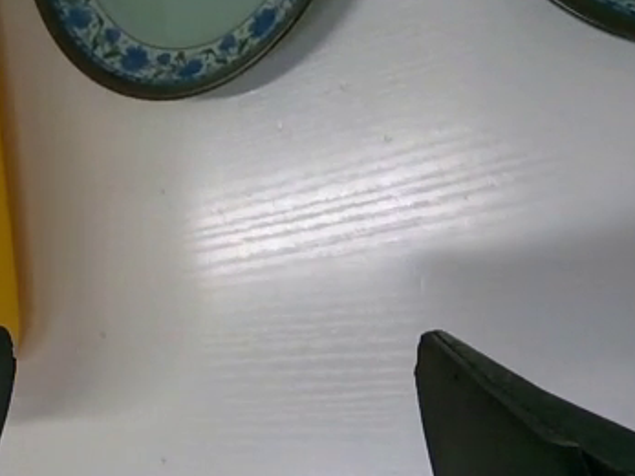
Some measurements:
Prompt: Say the depth of the spot at pixel column 129, row 326.
A: 45 centimetres
B: 21 centimetres
C: 31 centimetres
Response: C

Prompt: Depth reading at the spot at pixel column 419, row 237?
A: 12 centimetres
B: 25 centimetres
Response: B

Prompt: From this vantage point, how far off is the spot at pixel column 94, row 467?
A: 19 centimetres
B: 33 centimetres
Response: B

Prompt: Does the camera see the spot at pixel column 471, row 352 from a shorter distance than the spot at pixel column 163, row 22?
A: Yes
B: No
Response: A

Prompt: depth of the spot at pixel column 604, row 383
A: 23 centimetres
B: 101 centimetres
C: 49 centimetres
Response: A

Prompt: Is distance camera to the spot at pixel column 535, row 32 smaller than 30 centimetres?
A: Yes
B: No
Response: A

Prompt: Distance from the spot at pixel column 604, row 383 to the spot at pixel column 163, row 22?
A: 5 centimetres
B: 10 centimetres
C: 43 centimetres
D: 21 centimetres
Response: D

